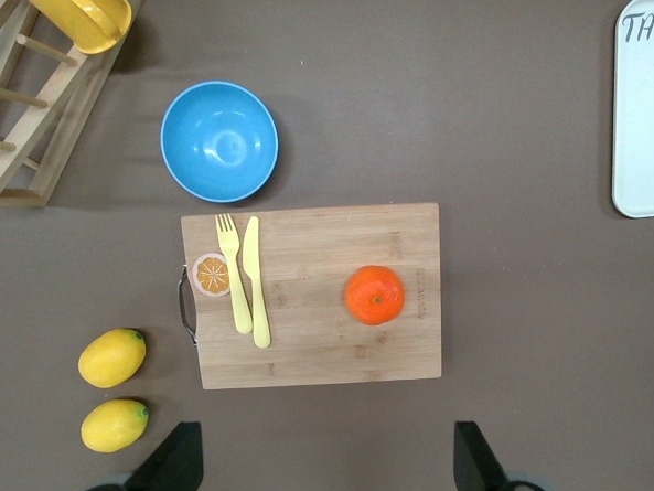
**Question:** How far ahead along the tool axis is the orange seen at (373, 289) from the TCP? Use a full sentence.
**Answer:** To be level with the orange seen at (373, 289), the gripper must still advance 34.3 cm.

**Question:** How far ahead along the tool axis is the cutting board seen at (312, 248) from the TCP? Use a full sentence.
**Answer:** To be level with the cutting board seen at (312, 248), the gripper must still advance 39.4 cm.

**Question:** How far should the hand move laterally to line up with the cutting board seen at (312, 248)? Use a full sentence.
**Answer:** With respect to the gripper tips, the lateral displacement of the cutting board seen at (312, 248) is 4.7 cm left.

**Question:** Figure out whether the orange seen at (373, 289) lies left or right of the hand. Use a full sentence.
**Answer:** Horizontally, the orange seen at (373, 289) is offset from the gripper to the right.

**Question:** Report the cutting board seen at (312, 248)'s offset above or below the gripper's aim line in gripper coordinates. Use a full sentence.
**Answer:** The up/down move of the end effector in its own frame that lines it up with the cutting board seen at (312, 248) is 5.5 cm up.

